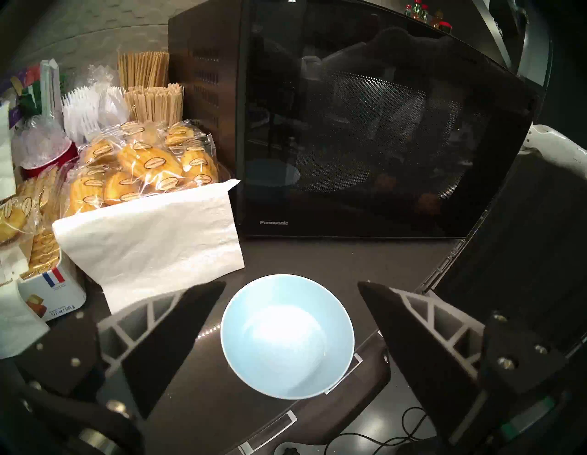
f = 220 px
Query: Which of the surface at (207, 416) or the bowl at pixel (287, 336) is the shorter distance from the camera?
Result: The surface at (207, 416)
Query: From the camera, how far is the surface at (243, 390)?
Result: 18.7 centimetres
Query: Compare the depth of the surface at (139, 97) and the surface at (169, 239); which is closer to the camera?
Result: The surface at (169, 239)
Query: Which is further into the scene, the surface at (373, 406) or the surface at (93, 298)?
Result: The surface at (373, 406)
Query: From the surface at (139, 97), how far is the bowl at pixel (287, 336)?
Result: 41.4 centimetres
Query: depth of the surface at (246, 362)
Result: 20.6 centimetres
